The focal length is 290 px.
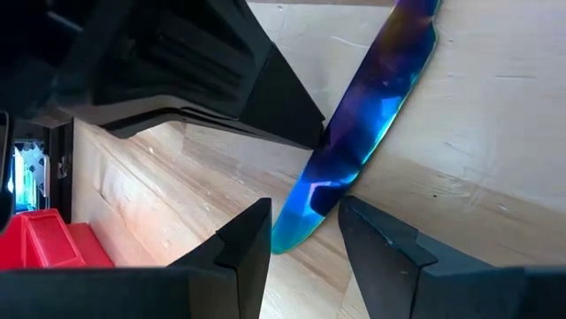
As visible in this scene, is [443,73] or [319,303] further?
[319,303]

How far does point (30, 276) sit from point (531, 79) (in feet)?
0.328

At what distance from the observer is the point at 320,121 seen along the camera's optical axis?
0.338 ft

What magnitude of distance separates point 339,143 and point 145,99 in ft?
0.198

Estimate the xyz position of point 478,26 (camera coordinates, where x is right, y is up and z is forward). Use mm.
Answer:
(50, 35, 73)

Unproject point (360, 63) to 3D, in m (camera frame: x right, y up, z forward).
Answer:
(0.025, 0.033, 0.095)

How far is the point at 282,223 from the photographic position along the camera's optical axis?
116mm

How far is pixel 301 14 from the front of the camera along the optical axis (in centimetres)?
10.8

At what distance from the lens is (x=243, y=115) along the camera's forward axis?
87 mm

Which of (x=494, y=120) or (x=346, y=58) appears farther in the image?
(x=346, y=58)

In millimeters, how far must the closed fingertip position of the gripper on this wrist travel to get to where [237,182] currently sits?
45

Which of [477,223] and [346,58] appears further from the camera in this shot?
[346,58]

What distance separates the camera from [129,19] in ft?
0.230

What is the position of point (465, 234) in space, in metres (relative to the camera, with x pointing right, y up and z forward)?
(0.049, -0.020, 0.078)

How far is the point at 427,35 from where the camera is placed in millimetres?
79

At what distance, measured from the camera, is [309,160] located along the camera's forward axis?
0.350 ft

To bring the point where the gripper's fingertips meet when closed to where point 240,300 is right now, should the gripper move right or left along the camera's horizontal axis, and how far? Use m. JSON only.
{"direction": "left", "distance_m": 0.019}

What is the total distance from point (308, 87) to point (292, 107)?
0.060 ft

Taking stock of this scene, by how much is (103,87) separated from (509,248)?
0.349 ft

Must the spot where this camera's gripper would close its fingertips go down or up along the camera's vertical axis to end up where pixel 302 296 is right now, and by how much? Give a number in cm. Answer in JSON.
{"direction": "down", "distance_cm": 3.5}

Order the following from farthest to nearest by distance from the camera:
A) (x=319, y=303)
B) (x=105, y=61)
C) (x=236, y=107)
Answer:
1. (x=319, y=303)
2. (x=236, y=107)
3. (x=105, y=61)

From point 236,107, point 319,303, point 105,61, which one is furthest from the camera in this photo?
point 319,303

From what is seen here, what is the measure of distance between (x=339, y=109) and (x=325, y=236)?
4.7 centimetres

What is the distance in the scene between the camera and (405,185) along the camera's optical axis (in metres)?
0.087

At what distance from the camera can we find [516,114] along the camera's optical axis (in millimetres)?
69

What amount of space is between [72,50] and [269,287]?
0.362 feet

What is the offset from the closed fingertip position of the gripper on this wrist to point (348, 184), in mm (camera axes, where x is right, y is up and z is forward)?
(11, 11, -11)
